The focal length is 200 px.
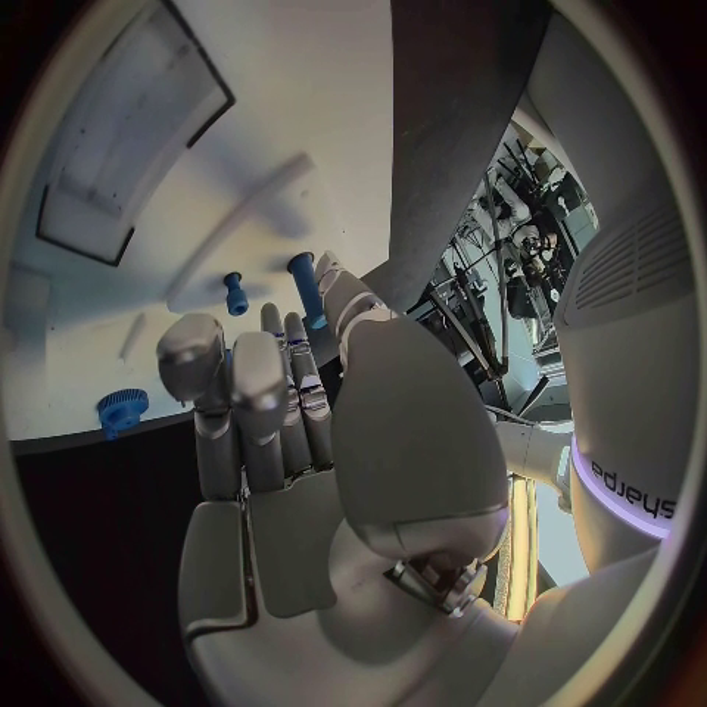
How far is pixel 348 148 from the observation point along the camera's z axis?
0.276 ft

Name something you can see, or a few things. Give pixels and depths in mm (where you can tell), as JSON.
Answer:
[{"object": "blue peg", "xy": [305, 279], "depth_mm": 129}, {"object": "gear", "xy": [124, 410]}]

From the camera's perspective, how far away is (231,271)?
0.11 metres

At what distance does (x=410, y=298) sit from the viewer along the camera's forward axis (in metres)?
0.52

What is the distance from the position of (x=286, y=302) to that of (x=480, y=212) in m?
2.56

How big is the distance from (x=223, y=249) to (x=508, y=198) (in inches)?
107.20

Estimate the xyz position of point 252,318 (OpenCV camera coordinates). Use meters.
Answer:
(-0.089, -0.025, 0.171)

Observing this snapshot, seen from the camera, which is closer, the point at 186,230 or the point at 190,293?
the point at 186,230

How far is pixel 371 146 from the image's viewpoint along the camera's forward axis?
0.293ft

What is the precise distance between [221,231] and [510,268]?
9.817 feet

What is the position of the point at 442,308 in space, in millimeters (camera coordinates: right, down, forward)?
(311, -116, 606)

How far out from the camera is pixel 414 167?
12.0 cm

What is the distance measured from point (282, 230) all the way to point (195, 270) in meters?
0.06

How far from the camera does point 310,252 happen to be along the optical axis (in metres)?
0.14

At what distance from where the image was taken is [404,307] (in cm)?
57.2

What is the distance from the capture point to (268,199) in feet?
0.28

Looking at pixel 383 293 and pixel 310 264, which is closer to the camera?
pixel 310 264

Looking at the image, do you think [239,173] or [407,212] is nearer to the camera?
[239,173]
